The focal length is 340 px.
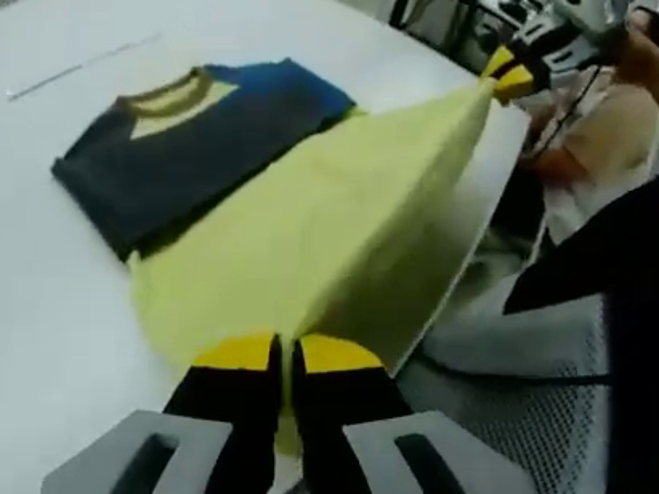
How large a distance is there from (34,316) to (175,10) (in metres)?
0.61

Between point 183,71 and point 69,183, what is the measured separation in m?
0.24

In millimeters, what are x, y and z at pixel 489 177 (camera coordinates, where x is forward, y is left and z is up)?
(433, -227, 88)

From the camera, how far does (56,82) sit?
1.085 feet

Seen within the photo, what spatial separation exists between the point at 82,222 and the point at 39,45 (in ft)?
1.49

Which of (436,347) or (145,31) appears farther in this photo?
(145,31)

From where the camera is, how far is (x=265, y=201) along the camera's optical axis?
288 mm

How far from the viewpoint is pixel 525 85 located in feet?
0.82

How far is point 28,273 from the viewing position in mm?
213

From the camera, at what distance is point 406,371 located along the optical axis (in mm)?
281

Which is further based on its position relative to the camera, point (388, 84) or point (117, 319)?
point (388, 84)

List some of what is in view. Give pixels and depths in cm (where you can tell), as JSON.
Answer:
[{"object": "mesh chair", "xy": [510, 382]}, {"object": "yellow collar", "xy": [169, 101], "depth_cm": 35.0}, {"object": "blue sleeve", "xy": [278, 82], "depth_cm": 40.9}]

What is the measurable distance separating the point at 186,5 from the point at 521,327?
2.475 feet

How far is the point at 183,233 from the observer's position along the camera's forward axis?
0.27 metres

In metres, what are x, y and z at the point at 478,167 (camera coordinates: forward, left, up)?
(0.437, -0.212, 0.102)

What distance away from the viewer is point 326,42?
1.738ft

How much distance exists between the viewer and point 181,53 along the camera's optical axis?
0.42 metres
